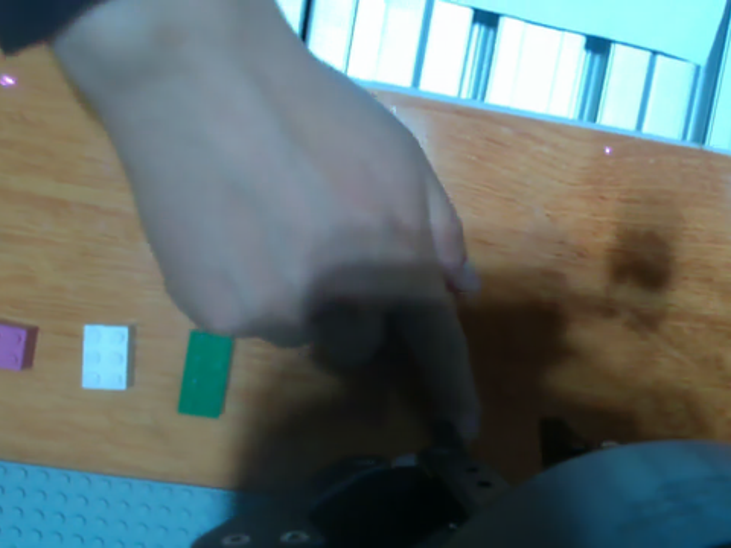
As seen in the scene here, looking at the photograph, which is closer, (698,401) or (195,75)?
(195,75)

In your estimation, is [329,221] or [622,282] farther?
[622,282]

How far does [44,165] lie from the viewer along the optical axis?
0.869 ft

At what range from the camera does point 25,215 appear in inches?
10.46

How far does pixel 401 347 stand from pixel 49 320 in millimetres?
136

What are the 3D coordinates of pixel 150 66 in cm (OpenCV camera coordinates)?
(-5.2, -5.0, 16.8)

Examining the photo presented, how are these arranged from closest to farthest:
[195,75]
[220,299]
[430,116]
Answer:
[195,75] → [220,299] → [430,116]

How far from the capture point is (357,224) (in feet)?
0.621

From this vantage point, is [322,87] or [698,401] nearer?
[322,87]

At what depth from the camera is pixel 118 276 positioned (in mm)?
268

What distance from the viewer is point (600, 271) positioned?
0.896ft

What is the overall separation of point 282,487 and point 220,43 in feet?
0.580

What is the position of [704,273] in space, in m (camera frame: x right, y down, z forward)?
(0.136, 0.000, 0.274)

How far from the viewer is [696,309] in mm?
275

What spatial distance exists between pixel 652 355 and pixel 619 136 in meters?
0.089

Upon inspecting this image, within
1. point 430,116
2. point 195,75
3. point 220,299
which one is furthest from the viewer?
point 430,116

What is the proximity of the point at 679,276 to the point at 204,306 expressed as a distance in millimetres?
189

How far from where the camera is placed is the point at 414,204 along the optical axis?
0.656 ft

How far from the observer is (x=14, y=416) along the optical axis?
271mm

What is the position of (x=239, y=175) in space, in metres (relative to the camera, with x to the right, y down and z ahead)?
(-0.033, -0.026, 0.181)

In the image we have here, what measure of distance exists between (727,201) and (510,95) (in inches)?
3.79

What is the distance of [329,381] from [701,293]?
0.153 metres

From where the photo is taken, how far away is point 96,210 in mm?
266
